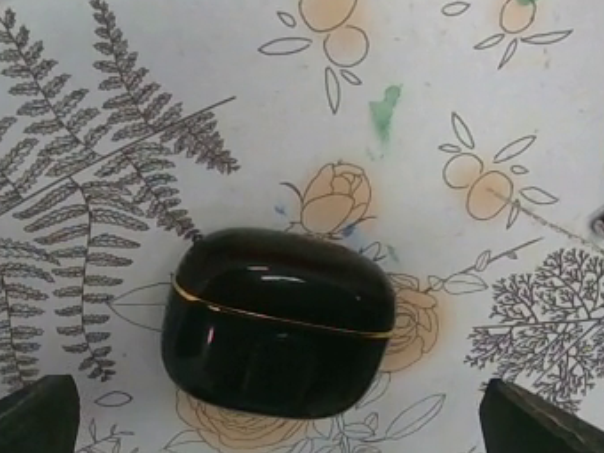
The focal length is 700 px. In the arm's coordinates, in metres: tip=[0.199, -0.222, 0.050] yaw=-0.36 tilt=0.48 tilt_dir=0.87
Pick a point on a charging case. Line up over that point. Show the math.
Charging case: pixel (281, 341)
Where the gripper would land: (272, 370)
Gap right in the picture ≈ 0.002 m
Gap up in the picture ≈ 0.007 m
Picture right, in the arm's axes = (cos(yaw), sin(yaw)) = (cos(-0.36), sin(-0.36)) = (0.936, -0.352)
Picture up, in the arm's axes = (-sin(yaw), cos(yaw)) = (0.352, 0.936)
Move = gap right × picture right + gap up × picture up = 0.002 × (0.936, -0.352) + 0.007 × (0.352, 0.936) = (0.004, 0.006) m
Target = tip + move = (0.199, -0.222) + (0.004, 0.006) = (0.203, -0.216) m
Distance to move = √(0.004² + 0.006²) = 0.007 m
Lined up already (within 0.02 m)? 0.007 < 0.02, so yes
